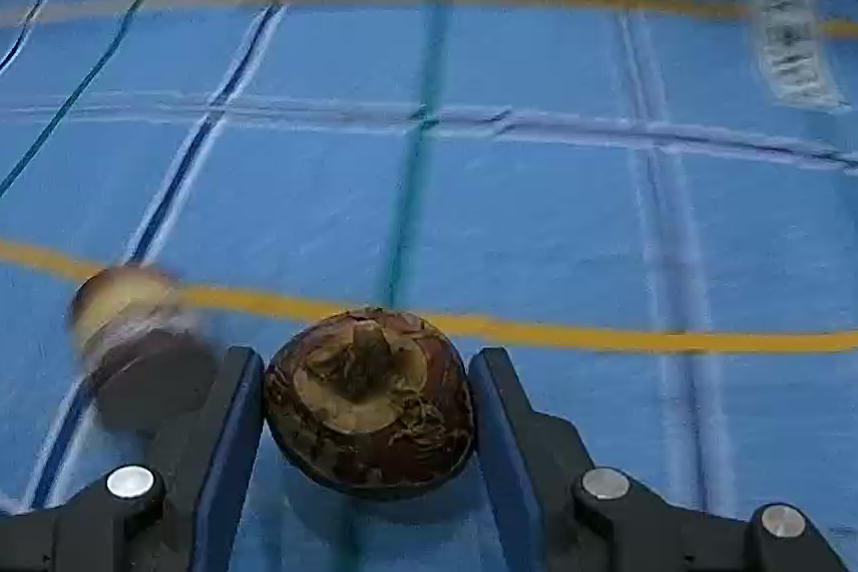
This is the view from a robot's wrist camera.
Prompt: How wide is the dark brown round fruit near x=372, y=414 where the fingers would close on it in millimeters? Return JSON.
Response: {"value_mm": 38}

